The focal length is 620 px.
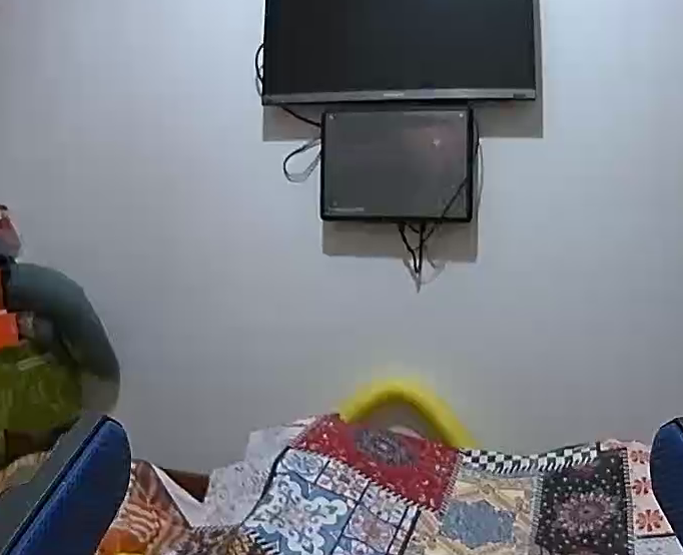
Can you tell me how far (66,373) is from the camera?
1823 millimetres

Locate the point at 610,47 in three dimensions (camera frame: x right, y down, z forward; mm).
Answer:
(706, -606, 1445)

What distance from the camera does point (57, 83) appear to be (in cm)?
187.5

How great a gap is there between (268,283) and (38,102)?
105.5cm

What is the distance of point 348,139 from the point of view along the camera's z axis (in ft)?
5.172

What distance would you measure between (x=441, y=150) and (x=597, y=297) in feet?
1.843

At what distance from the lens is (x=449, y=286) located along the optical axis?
5.328 ft

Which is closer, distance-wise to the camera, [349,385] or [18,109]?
[349,385]

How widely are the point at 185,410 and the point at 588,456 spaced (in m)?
1.287

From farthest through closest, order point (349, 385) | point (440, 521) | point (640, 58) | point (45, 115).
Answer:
1. point (45, 115)
2. point (349, 385)
3. point (640, 58)
4. point (440, 521)

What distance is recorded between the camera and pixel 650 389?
4.967ft

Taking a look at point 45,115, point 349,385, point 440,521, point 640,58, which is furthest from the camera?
point 45,115

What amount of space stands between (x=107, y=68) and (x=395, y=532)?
1663 millimetres

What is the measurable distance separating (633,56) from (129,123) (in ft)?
4.879

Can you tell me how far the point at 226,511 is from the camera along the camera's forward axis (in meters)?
0.816

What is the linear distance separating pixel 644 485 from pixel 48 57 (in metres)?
2.108

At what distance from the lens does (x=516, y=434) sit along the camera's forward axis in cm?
162.2

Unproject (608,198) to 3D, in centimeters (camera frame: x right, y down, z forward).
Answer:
(69.0, -20.1, 149.1)

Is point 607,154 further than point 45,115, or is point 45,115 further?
point 45,115

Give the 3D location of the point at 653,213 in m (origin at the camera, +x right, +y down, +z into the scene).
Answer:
(0.812, -0.161, 1.464)

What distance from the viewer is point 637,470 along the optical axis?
2.797 ft

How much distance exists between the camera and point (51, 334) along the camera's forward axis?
5.610 feet

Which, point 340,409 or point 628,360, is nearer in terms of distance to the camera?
point 628,360
